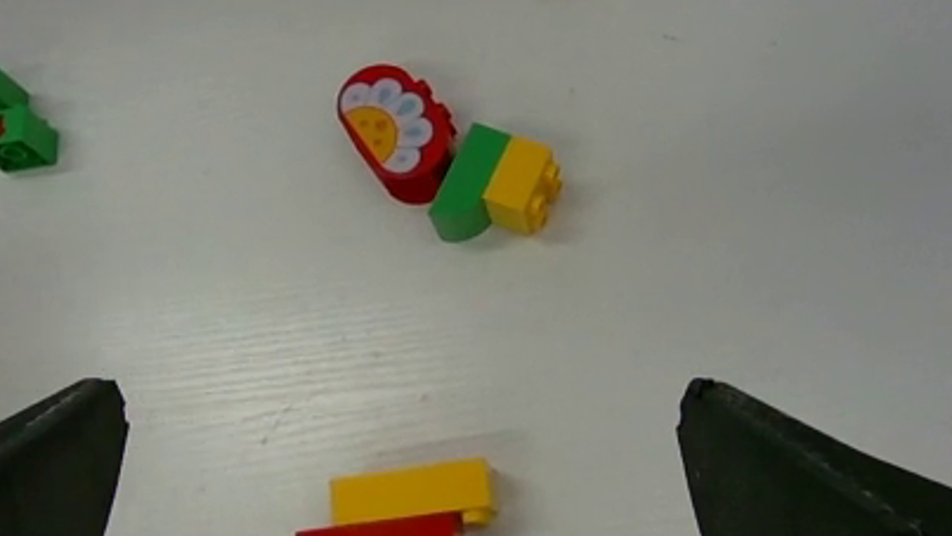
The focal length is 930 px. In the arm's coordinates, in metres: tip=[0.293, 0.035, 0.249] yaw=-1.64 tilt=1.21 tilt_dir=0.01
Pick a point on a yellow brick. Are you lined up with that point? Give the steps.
Yellow brick: pixel (442, 487)
Where the gripper would land if it went straight down: (534, 523)
Gap right in the picture ≈ -0.032 m
Gap up in the picture ≈ 0.012 m
Picture right, in the arm's axes = (cos(yaw), sin(yaw)) = (cos(-1.64), sin(-1.64)) = (-0.069, -0.998)
Picture up, in the arm's axes = (-sin(yaw), cos(yaw)) = (0.998, -0.069)
Move = gap right × picture right + gap up × picture up = -0.032 × (-0.069, -0.998) + 0.012 × (0.998, -0.069) = (0.014, 0.031) m
New position = tip + move = (0.293, 0.035) + (0.014, 0.031) = (0.307, 0.066) m
Length of the move = √(0.014² + 0.031²) = 0.034 m
Lined up (within 0.02 m)? 0.034 ≥ 0.02, so no
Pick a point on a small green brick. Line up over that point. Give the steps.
Small green brick: pixel (459, 213)
Where the gripper would land if it went straight down: (534, 523)
Gap right in the picture ≈ -0.023 m
Gap up in the picture ≈ 0.128 m
Picture right, in the arm's axes = (cos(yaw), sin(yaw)) = (cos(-1.64), sin(-1.64)) = (-0.069, -0.998)
Picture up, in the arm's axes = (-sin(yaw), cos(yaw)) = (0.998, -0.069)
Move = gap right × picture right + gap up × picture up = -0.023 × (-0.069, -0.998) + 0.128 × (0.998, -0.069) = (0.129, 0.014) m
New position = tip + move = (0.293, 0.035) + (0.129, 0.014) = (0.422, 0.049) m
Length of the move = √(0.129² + 0.014²) = 0.130 m
Lined up already (within 0.02 m)? 0.130 ≥ 0.02, so no
